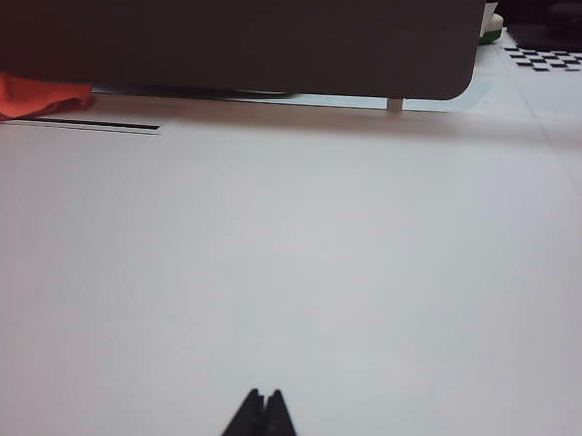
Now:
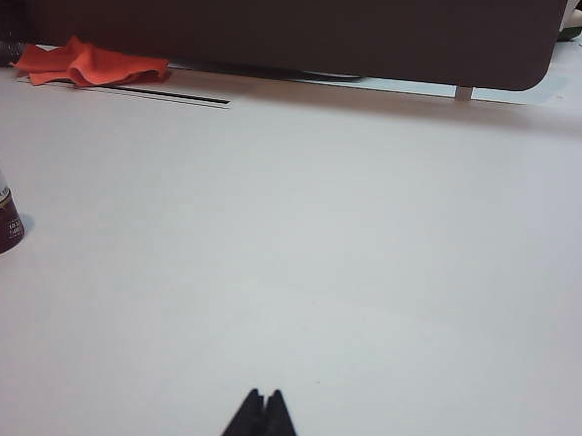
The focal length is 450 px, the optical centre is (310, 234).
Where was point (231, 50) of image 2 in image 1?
[158, 72]
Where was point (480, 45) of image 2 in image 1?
[406, 57]
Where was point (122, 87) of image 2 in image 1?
[42, 118]
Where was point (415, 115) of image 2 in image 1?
[351, 129]
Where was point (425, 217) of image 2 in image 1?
[367, 237]
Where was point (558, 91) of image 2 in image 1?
[483, 96]
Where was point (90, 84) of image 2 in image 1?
[6, 117]
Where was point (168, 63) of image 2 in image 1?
[91, 89]
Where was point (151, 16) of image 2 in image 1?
[68, 41]
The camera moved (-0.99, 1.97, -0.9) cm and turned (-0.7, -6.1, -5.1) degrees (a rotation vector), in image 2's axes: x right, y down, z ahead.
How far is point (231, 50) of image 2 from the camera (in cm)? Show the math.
Match in image 1: (158, 72)
Lens distortion: small
With the camera's turn undone = (158, 72) rotated by (0.7, 6.1, 5.1) degrees = (224, 60)
Parallax in y = 60 − 50 = 10 px
Pixels from centre = 60 − 234 = -174 px
Depth = (focal length × move down − pixels from centre × move ahead) ÷ parallax = (450 × 1.97 − (-174) × (-0.9)) ÷ 10 = (886.5 − 156.6) ÷ 10 = 729.9 ÷ 10 = 73.0 cm
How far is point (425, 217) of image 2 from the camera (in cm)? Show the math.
Match in image 1: (367, 237)
Lens distortion: small
With the camera's turn undone = (367, 237) rotated by (0.7, 6.1, 5.1) degrees = (416, 239)
Parallax in y = 239 − 217 = 22 px
Pixels from centre = 239 − 234 = 5 px
Depth = (focal length × move down − pixels from centre × move ahead) ÷ parallax = (450 × 1.97 − 5 × (-0.9)) ÷ 22 = (886.5 − (-4.5)) ÷ 22 = 891 ÷ 22 = 40.5 cm
